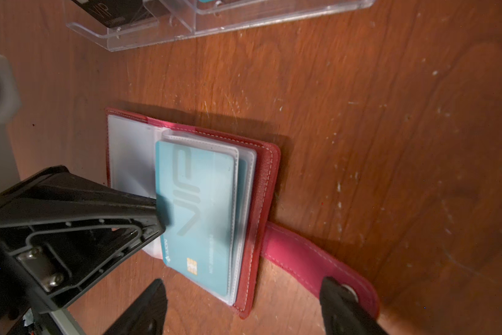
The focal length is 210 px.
Find the black VIP card located at <117, 9> in the image. Is the teal credit card located at <194, 173> to the right or left of it?
Answer:
right
With respect to the picture, does the black VIP card located at <117, 9> head down or up to reach the teal credit card located at <194, 173>?
Answer:
down
